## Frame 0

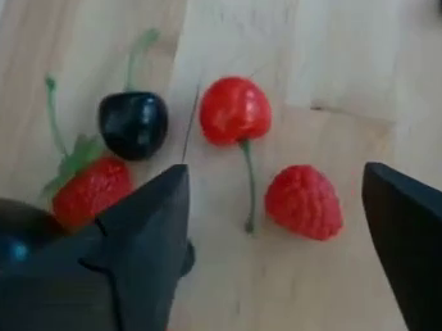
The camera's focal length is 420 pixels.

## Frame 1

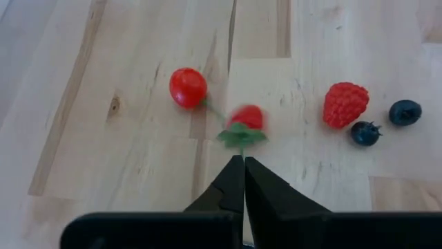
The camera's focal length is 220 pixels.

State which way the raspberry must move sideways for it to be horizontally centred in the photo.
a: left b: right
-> a
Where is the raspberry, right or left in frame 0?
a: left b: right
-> b
